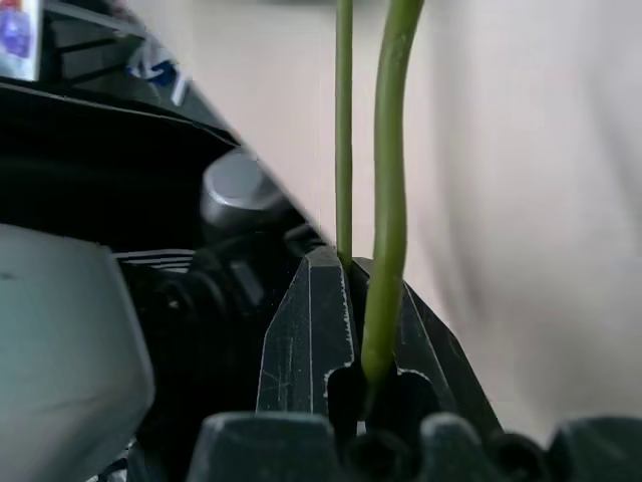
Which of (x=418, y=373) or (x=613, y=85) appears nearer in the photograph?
(x=418, y=373)

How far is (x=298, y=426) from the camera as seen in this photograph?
0.05m

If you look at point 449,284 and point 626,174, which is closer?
point 626,174

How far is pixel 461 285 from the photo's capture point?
12.8 cm

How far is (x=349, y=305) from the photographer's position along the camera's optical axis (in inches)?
2.70

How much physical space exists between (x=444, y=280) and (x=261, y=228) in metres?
0.28

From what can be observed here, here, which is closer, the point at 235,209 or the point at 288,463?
the point at 288,463

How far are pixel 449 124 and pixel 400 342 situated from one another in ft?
0.29

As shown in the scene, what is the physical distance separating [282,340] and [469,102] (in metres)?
0.10

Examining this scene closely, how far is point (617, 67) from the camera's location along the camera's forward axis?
9.7cm

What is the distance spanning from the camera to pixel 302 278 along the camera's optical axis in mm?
75

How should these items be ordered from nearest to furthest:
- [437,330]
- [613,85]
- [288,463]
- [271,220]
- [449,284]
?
[288,463] < [437,330] < [613,85] < [449,284] < [271,220]

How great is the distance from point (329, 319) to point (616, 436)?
3.9 cm

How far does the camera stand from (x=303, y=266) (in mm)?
79

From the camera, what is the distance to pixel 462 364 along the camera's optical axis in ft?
0.20

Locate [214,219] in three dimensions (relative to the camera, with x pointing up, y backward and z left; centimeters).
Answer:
(2.2, -41.2, 10.8)

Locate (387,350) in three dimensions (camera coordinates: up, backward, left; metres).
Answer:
(-0.017, -0.061, -0.011)

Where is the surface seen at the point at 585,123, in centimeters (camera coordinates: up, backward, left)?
(3.1, -10.3, -7.0)

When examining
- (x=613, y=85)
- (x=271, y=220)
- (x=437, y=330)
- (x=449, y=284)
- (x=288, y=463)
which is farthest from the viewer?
(x=271, y=220)

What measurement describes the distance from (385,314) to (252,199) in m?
0.35

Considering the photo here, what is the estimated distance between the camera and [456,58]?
0.403 feet

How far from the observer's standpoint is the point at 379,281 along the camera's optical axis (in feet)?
0.20
